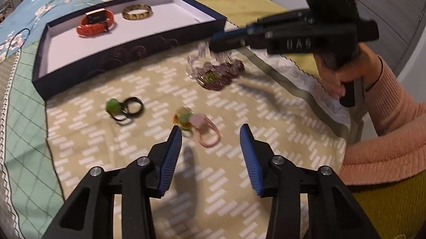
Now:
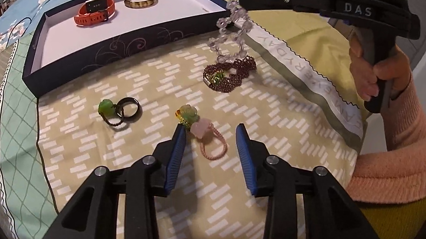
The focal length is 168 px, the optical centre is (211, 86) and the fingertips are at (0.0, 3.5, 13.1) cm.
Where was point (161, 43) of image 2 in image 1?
[159, 50]
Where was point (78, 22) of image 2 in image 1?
[80, 32]
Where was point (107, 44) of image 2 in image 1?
[110, 51]
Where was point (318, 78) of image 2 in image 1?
[304, 76]
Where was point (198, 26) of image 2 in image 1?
[191, 34]
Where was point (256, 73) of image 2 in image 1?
[244, 74]
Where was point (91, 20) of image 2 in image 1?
[93, 31]
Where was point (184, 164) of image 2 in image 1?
[183, 152]
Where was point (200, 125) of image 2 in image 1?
[197, 118]
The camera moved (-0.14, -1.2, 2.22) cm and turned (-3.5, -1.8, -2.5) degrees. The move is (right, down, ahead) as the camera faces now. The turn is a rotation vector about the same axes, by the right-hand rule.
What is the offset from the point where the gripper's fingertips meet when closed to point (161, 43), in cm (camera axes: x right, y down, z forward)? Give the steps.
Same point in image 1: (159, 50)
Lens distortion: small
Corrected for the turn = (159, 50) rotated by (3.5, 1.8, 2.5) degrees = (166, 37)
Shift in y = 37 - 43 = -6 px, too small to triangulate
Depth: about 19.1 cm
Right of the camera: about -5.9 cm
Down from the camera: about -5.2 cm
Offset = (right, down, depth) - fingertips = (-5.9, -5.2, 19.1) - (0.0, 3.5, 13.1) = (-5.9, -8.7, 6.0) cm
Would the fingertips close on that exact spot? no
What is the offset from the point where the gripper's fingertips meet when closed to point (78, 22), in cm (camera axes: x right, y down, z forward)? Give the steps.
Same point in image 1: (80, 32)
Lens distortion: too large to triangulate
Depth: about 18.4 cm
Right of the camera: about -20.7 cm
Down from the camera: about -10.0 cm
Offset = (right, down, depth) - fingertips = (-20.7, -10.0, 18.4) - (0.0, 3.5, 13.1) = (-20.7, -13.5, 5.3) cm
Would the fingertips close on that exact spot? no
